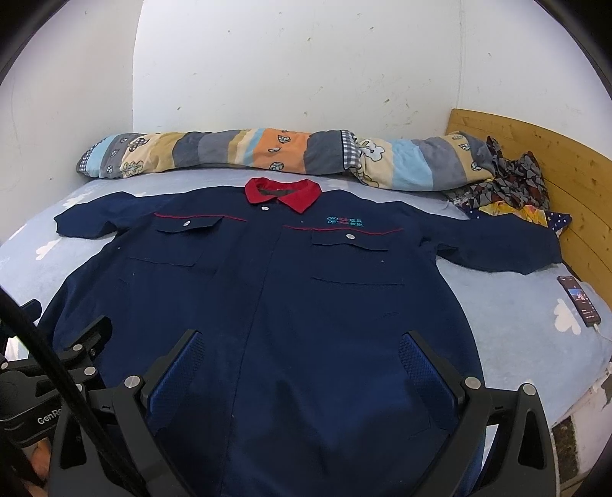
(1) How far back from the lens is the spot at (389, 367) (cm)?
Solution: 19.3 cm.
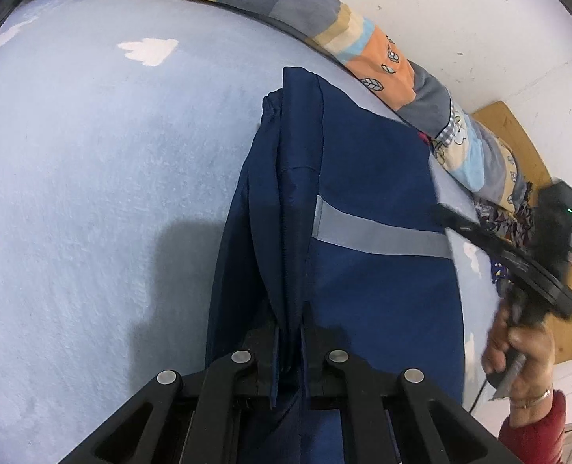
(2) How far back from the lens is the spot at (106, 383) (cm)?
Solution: 9.0 cm.
